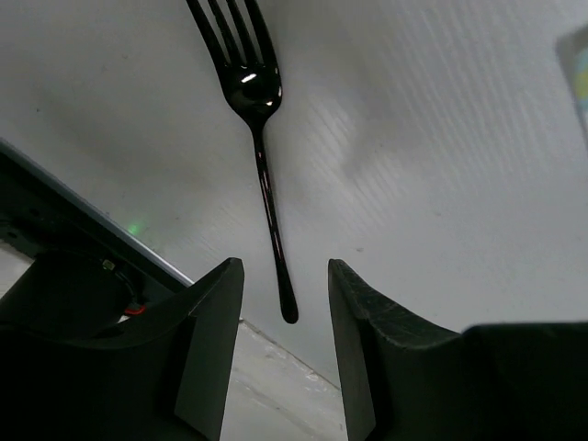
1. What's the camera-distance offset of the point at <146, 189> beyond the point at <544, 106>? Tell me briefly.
Estimated 7.0 cm.
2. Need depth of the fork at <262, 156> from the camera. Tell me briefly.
Looks like 15.4 cm.
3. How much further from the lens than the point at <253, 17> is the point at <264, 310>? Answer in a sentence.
Depth difference is 13.6 cm.
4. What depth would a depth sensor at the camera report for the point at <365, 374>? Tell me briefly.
Approximately 6.8 cm.
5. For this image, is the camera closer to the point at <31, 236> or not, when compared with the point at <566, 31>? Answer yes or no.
No.
